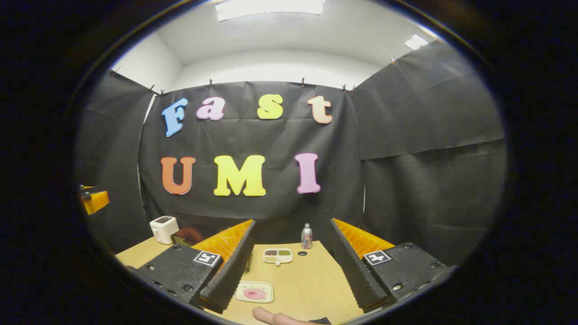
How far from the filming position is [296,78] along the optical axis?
1165 mm

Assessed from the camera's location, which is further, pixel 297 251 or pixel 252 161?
pixel 252 161

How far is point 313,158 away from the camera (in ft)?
3.35

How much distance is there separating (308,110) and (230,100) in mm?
635

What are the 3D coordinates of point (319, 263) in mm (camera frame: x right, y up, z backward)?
(159, -590, -596)

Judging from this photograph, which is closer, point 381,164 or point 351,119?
point 381,164

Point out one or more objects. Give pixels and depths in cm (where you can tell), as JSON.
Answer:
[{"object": "bottle", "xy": [306, 236], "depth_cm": 78.0}, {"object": "white toaster", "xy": [163, 228]}]

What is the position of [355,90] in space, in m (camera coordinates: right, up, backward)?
(0.599, 0.784, -1.064)

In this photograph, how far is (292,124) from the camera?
3.397 feet

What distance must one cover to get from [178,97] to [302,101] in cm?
106.8

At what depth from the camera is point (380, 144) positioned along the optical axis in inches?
34.05

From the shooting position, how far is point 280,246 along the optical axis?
828 mm

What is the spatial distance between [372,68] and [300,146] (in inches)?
71.90

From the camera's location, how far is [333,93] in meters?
1.13

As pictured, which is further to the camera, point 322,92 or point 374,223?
point 322,92

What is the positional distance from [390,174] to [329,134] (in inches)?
21.96

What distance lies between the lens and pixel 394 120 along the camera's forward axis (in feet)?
2.35

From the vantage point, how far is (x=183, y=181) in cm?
82.4
